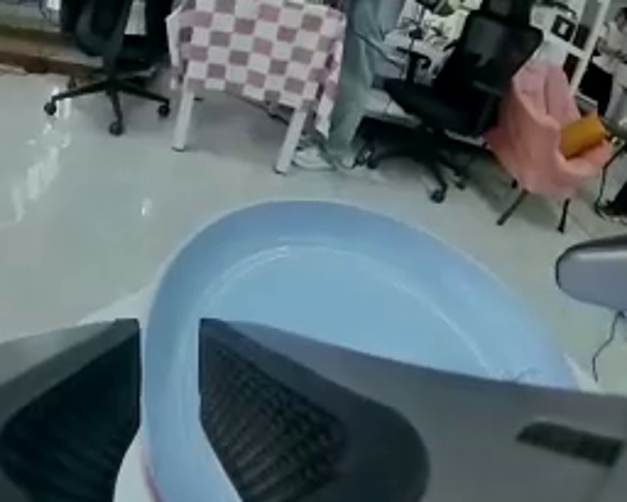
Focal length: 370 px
Q1. How far is pixel (505, 202) away from pixel (143, 268) in meters?
A1. around 2.16 m

Q2. quick check: pixel (111, 206) or pixel (255, 94) closer to cam?
A2. pixel (111, 206)

Q3. closest to cam between pixel (143, 268) and pixel (505, 202)?
A3. pixel (143, 268)

Q4. Tell me the distance between the camera and pixel (481, 317). [meters]
A4. around 0.21 m

Q5. How far does pixel (373, 33) lie from the point of view of this shot in meters?
A5. around 1.40 m

Q6. How far off is pixel (128, 59) from whoever took this picture in meters?
A6. around 1.30 m

Q7. Tell me the distance between pixel (128, 59) and pixel (481, 317). [meters]
A7. around 1.62 m

Q8. How much is the distance from pixel (255, 94) to pixel (373, 33) in meters?
A8. around 0.55 m

